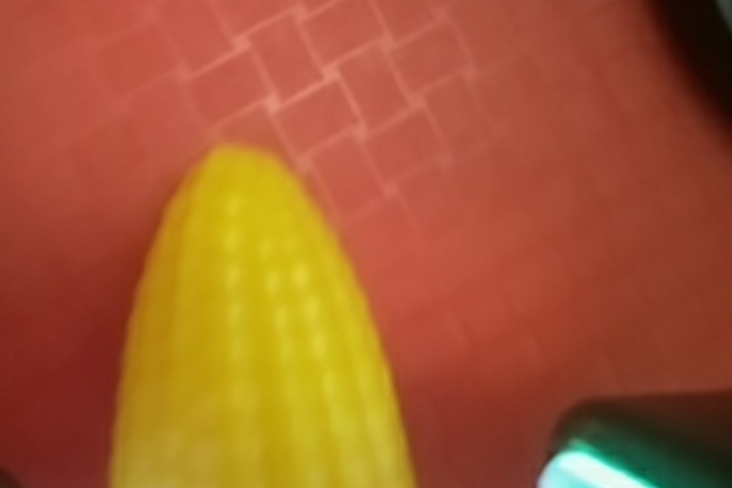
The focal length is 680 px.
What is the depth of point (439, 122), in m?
0.09
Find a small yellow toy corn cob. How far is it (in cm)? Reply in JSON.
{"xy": [263, 421], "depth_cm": 5.8}
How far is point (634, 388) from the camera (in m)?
0.09
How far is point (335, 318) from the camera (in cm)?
6.2
